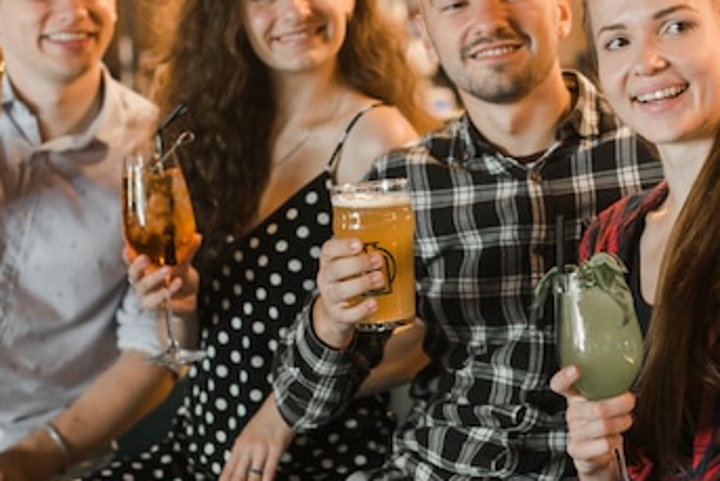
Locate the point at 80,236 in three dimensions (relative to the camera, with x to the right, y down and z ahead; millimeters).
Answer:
(-480, -8, 2945)

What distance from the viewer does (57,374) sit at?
296 cm

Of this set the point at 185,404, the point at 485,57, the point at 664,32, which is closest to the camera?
the point at 664,32

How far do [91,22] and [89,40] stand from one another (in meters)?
0.03

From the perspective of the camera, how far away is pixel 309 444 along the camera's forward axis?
106 inches

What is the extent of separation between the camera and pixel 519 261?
7.88 feet

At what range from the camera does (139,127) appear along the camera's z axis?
10.0ft

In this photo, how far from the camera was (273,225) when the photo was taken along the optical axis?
2710 mm

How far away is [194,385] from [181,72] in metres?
0.54

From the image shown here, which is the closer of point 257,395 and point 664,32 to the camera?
point 664,32

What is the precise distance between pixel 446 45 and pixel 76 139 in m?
0.80

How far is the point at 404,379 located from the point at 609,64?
73 cm

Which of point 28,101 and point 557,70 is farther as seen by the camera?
point 28,101

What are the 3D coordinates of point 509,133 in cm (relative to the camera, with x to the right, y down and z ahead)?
(22, -16, 245)

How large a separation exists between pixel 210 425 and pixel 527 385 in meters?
0.63

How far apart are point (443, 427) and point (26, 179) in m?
0.96

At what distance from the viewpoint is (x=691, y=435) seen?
202 centimetres

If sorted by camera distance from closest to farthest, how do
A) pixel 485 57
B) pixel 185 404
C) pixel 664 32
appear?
pixel 664 32 → pixel 485 57 → pixel 185 404

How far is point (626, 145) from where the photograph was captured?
7.91ft

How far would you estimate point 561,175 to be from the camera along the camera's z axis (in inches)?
95.0

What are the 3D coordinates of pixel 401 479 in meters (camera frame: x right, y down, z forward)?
(0.06, 0.35, 2.47)

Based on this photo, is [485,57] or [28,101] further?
[28,101]

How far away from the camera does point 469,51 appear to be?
2436 millimetres
